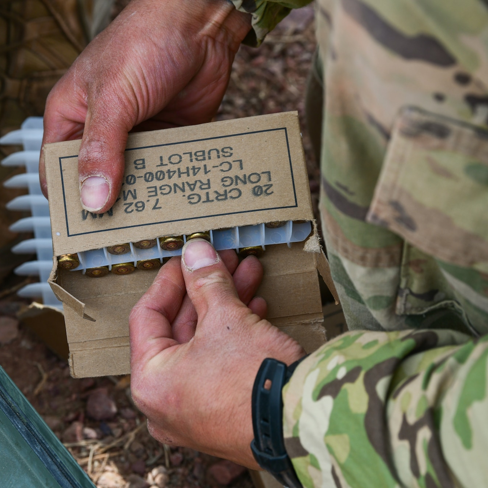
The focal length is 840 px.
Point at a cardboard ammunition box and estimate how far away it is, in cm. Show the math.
Pixel: (181, 207)
Edge pixels: (49, 279), (306, 180)
Size in pixels = √((306 - 49)² + (279 - 180)²) = 275 px
Actual size ≈ 13.5 cm
Distance = focal length × actual size / size in pixels = 840 × 13.5 / 275 = 41.2 cm
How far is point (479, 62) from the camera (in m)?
0.270
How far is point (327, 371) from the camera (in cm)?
32.6
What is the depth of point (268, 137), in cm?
41.6
